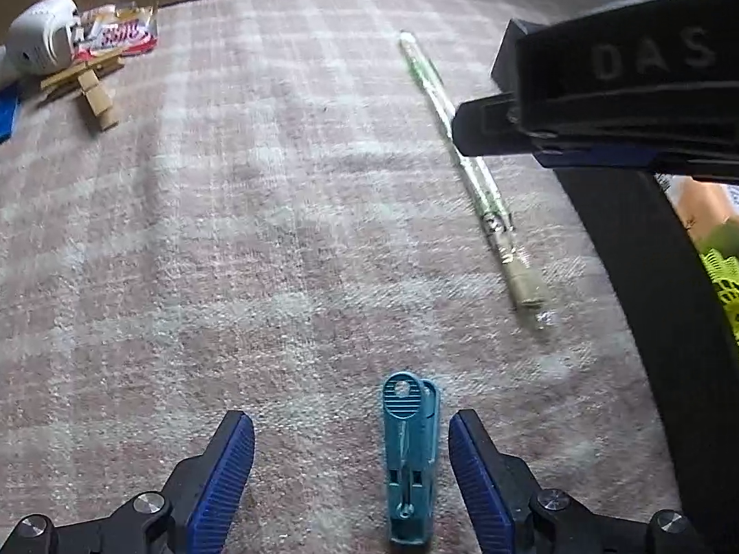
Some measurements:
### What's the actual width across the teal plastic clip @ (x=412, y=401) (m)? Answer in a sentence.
The teal plastic clip @ (x=412, y=401) is approximately 0.015 m in width.

